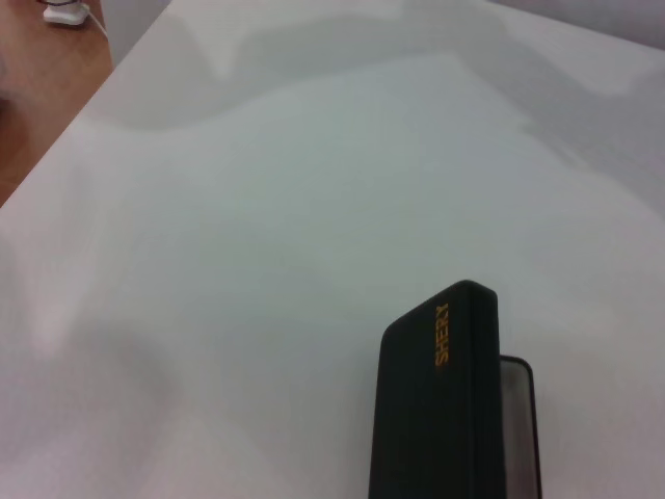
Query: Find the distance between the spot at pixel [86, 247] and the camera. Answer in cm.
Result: 35.2
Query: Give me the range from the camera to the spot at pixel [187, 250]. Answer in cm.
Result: 36.4
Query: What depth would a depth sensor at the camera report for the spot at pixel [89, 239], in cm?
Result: 35.6
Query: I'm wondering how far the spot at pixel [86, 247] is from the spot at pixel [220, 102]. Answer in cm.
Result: 15.0
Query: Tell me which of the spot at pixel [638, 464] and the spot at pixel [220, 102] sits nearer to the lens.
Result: spot at pixel [638, 464]
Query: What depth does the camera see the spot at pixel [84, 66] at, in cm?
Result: 173.9
